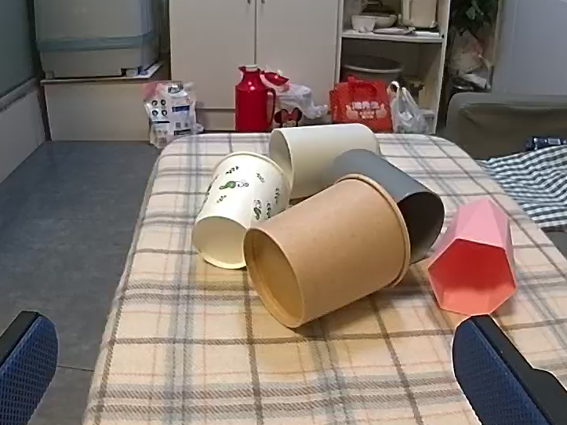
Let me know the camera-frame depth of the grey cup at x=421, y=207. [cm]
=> 38.3
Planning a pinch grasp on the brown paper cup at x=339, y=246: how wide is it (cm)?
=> 7.4
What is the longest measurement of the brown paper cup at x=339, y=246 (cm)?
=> 11.5
